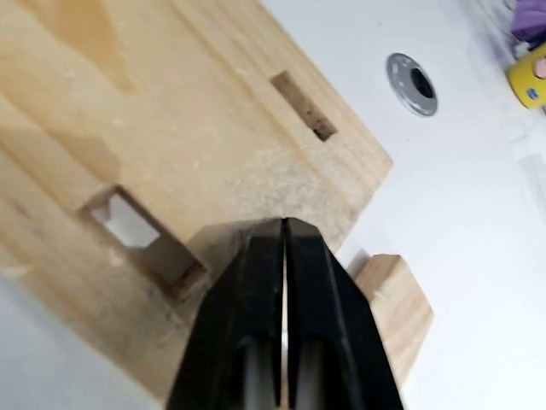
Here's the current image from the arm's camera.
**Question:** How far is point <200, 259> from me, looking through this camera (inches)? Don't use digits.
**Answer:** three inches

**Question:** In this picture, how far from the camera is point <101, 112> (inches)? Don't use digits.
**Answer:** three inches

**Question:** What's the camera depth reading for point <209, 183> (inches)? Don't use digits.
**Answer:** four inches

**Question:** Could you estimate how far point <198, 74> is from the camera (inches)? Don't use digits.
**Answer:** four inches

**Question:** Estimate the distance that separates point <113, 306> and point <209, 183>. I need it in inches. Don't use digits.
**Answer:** two inches

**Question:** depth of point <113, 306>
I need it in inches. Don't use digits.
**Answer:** three inches

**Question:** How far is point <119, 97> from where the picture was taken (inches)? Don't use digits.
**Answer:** three inches

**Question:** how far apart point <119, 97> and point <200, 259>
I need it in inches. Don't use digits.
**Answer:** two inches

